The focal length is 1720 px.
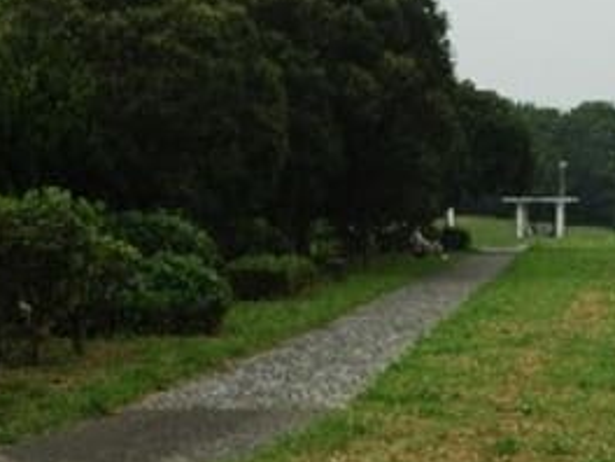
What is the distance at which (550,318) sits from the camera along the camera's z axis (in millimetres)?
25130

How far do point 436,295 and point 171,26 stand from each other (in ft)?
25.4

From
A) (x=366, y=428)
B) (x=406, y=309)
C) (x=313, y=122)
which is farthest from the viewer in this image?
(x=313, y=122)

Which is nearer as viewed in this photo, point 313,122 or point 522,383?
point 522,383

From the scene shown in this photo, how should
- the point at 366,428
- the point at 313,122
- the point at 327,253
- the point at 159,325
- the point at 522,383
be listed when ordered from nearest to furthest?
1. the point at 366,428
2. the point at 522,383
3. the point at 159,325
4. the point at 313,122
5. the point at 327,253

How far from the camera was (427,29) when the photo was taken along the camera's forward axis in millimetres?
40068

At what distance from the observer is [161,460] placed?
11.5 metres

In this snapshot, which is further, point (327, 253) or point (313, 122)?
point (327, 253)

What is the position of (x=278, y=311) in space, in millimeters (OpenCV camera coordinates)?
(-429, 1198, 25754)

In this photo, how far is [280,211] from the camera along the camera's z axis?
36.5 metres

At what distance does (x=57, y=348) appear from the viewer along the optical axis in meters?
19.2

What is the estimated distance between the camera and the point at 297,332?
22410mm

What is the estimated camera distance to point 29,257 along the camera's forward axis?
1701 centimetres

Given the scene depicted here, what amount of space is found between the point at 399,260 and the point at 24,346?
31.3 meters

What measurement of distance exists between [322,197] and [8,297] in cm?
1955

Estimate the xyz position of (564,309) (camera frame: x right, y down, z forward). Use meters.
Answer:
(4.11, 1.25, 27.26)

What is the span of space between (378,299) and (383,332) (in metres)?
7.46

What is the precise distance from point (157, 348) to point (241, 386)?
11.3 feet

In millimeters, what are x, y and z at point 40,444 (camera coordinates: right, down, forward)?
(-1865, 1500, 12311)

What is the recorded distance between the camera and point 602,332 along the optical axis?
73.6ft

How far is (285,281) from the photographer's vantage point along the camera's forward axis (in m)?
29.4

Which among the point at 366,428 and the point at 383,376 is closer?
the point at 366,428

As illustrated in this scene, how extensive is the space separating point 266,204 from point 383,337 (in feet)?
39.9
